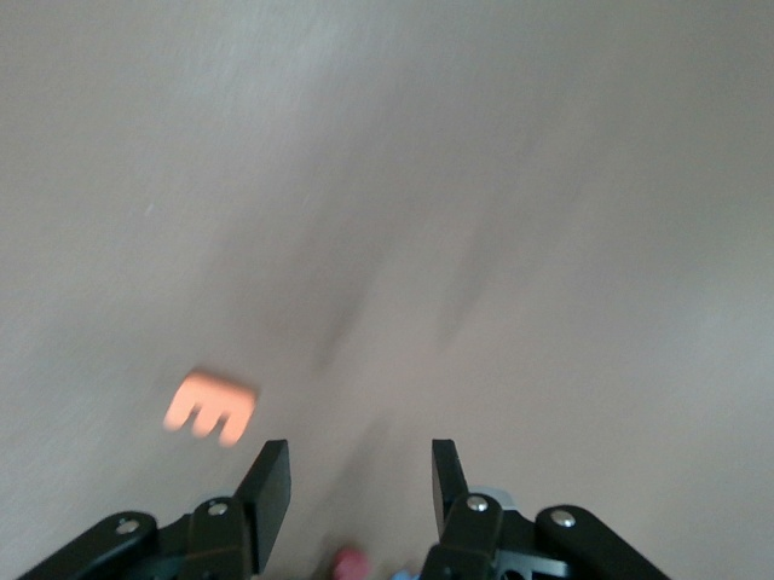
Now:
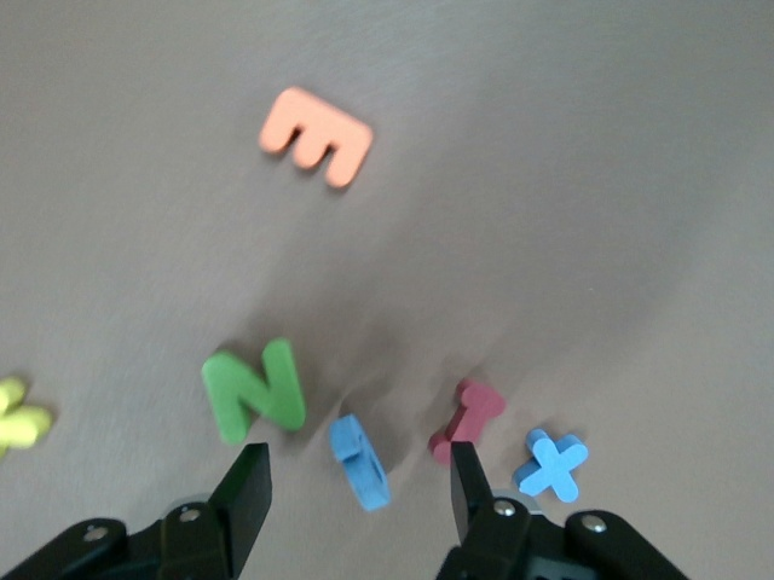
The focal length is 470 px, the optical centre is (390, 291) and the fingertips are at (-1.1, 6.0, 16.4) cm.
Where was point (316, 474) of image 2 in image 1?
out of view
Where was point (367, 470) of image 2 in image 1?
out of view
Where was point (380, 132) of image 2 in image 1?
[261, 392]
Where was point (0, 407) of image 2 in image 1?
out of view
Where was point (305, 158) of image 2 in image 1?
[202, 430]
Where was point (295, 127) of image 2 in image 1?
[193, 407]
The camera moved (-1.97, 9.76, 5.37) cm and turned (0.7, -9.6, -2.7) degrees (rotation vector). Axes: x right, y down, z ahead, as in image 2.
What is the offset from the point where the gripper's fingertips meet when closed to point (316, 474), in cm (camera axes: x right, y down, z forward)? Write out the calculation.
In image 1: out of view, so can't triangulate
Estimated depth ≈ 17.3 cm
Right of the camera = (x − centre x) × depth ÷ focal length = (316 − 390) × 17.3 ÷ 470 = -2.7 cm
Down from the camera = (y − centre y) × depth ÷ focal length = (474 − 291) × 17.3 ÷ 470 = 6.7 cm
Offset = (right, down, depth) − fingertips = (-2.7, 6.7, 17.3) − (-1.1, 6.0, 16.4) = (-1.6, 0.7, 0.9) cm
Is that point where the fingertips would close? maybe
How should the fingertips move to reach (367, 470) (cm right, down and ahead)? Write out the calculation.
In image 1: out of view, so can't triangulate
Estimated depth ≈ 16.5 cm
Right of the camera = (x − centre x) × depth ÷ focal length = (367 − 390) × 16.5 ÷ 470 = -0.8 cm
Down from the camera = (y − centre y) × depth ÷ focal length = (470 − 291) × 16.5 ÷ 470 = 6.3 cm
Offset = (right, down, depth) − fingertips = (-0.8, 6.3, 16.5) − (-1.1, 6.0, 16.4) = (0.3, 0.3, 0.1) cm
Is that point where the fingertips would close? yes
